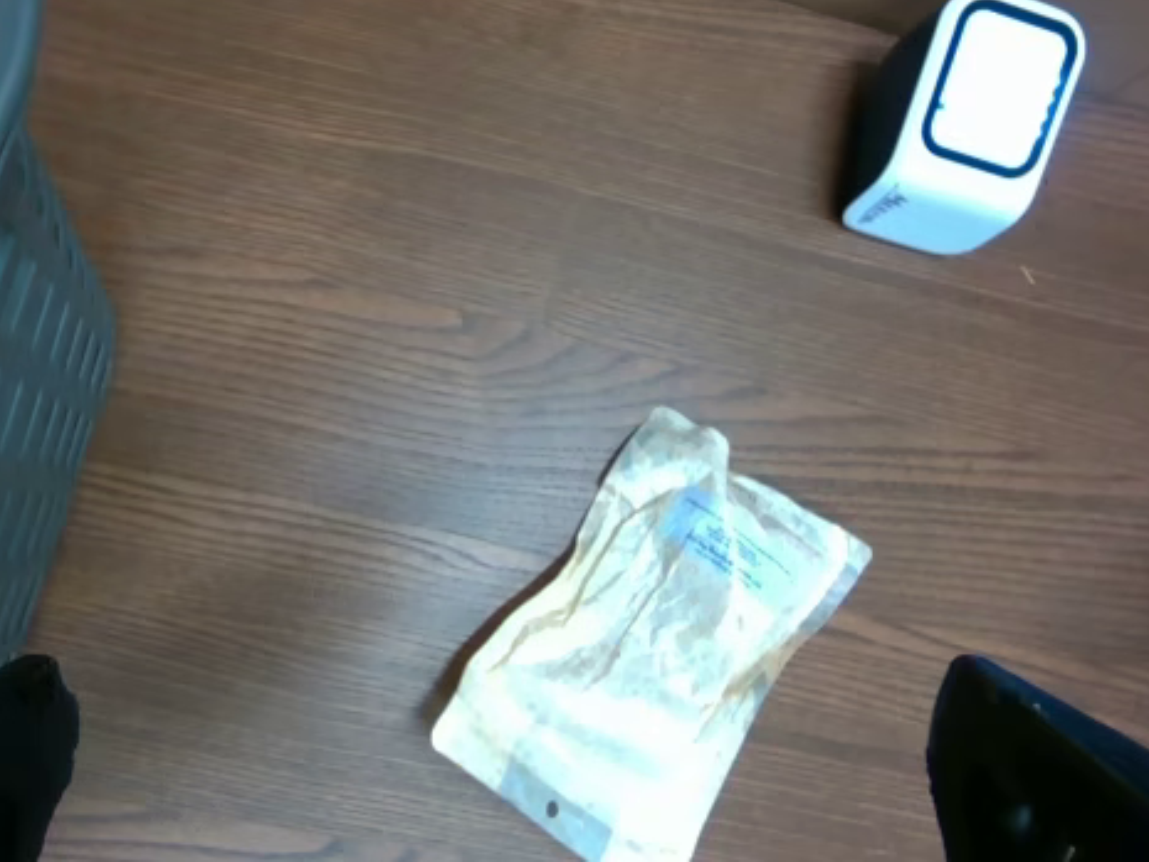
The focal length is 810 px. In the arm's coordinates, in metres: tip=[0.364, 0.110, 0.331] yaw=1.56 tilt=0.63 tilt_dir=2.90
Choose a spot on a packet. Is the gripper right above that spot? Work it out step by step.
Packet: at (614, 690)
Spot straight below the gripper: (356, 582)
Gap right in the picture ≈ 0.133 m
Gap up in the picture ≈ -0.054 m
Picture right, in the arm's axes = (cos(yaw), sin(yaw)) = (cos(1.56), sin(1.56)) = (0.011, 1.000)
Picture up, in the arm's axes = (-sin(yaw), cos(yaw)) = (-1.000, 0.011)
Move = gap right × picture right + gap up × picture up = 0.133 × (0.011, 1.000) + (-0.054) × (-1.000, 0.011) = (0.055, 0.132) m
Target = tip + move = (0.364, 0.110) + (0.055, 0.132) = (0.419, 0.242) m
Length of the move = √(0.055² + 0.132²) = 0.143 m
Lined up (within 0.02 m)? 0.143 ≥ 0.02, so no
